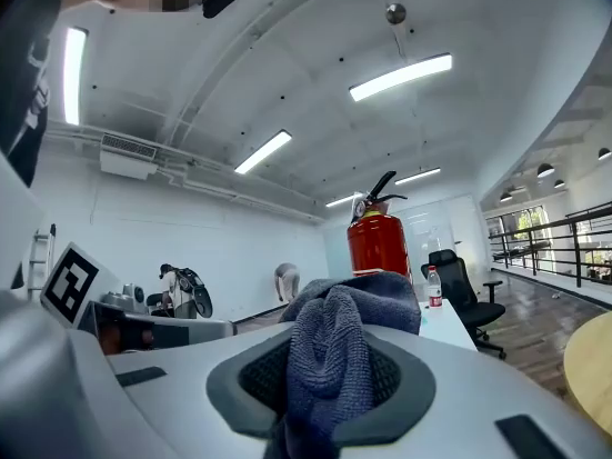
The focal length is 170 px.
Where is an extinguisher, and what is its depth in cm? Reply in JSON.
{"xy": [375, 233], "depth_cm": 33.0}
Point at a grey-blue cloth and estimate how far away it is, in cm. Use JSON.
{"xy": [329, 382], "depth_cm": 6.9}
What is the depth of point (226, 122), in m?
2.408
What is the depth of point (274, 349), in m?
0.071
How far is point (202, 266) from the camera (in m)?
3.016
